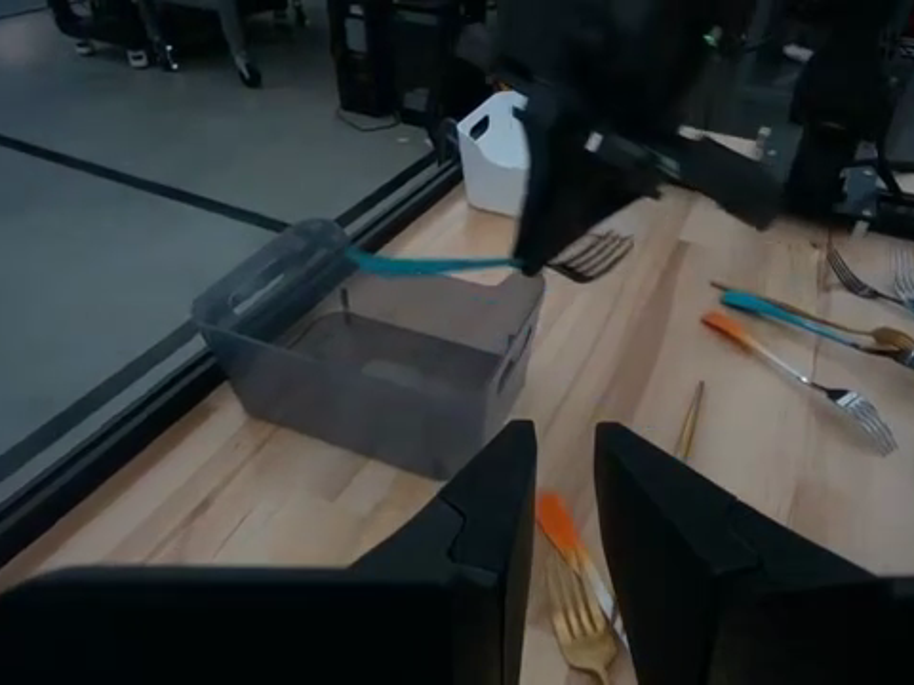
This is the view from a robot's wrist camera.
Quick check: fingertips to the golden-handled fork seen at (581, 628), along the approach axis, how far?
approx. 0.149 metres
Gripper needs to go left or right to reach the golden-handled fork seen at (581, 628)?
right
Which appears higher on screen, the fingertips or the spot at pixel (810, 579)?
the fingertips
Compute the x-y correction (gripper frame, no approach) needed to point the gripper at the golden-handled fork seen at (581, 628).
right: 0.023 metres, down: 0.186 metres
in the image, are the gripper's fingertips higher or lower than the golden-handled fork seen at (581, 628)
higher
